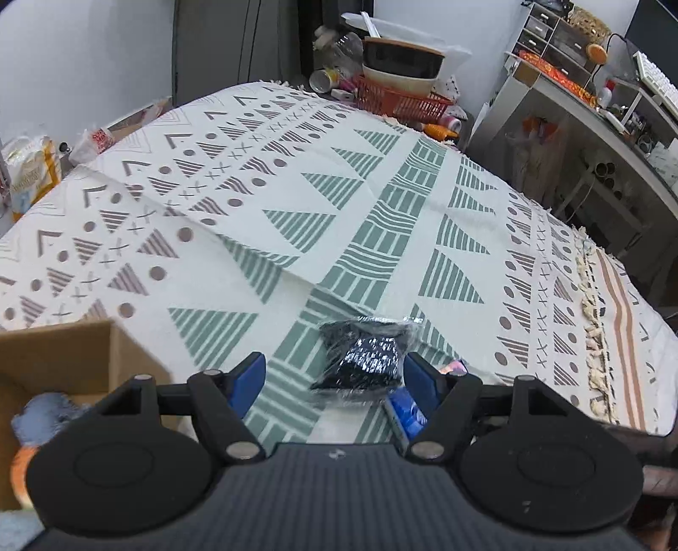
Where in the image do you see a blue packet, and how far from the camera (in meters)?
[407, 413], 0.201 meters

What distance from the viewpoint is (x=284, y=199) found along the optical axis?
1.141ft

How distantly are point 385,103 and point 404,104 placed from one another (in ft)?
0.119

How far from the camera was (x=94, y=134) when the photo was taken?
85.4 centimetres

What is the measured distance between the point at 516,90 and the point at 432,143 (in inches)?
7.59

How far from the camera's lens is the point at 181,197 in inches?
12.82

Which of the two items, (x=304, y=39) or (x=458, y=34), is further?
(x=458, y=34)

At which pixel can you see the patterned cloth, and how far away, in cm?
(297, 191), 35.8 cm

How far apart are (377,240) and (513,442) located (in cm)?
28.5

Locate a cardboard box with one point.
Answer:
(55,365)

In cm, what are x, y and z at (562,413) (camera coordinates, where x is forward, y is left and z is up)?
(6.5, -6.2, -3.6)

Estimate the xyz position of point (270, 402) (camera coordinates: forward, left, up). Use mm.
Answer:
(211, 47, -86)

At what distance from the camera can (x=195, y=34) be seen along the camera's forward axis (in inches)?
38.17

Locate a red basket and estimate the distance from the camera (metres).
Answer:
[398, 100], 0.505 metres

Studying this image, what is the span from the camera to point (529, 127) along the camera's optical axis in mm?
676

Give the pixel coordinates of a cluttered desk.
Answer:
[593, 106]

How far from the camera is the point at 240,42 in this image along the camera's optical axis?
951mm

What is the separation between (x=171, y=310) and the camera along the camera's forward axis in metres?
0.242

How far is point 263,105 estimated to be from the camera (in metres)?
0.473

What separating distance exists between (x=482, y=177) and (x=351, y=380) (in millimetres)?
431

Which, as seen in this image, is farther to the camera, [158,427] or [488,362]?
[488,362]

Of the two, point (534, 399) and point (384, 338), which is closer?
point (534, 399)
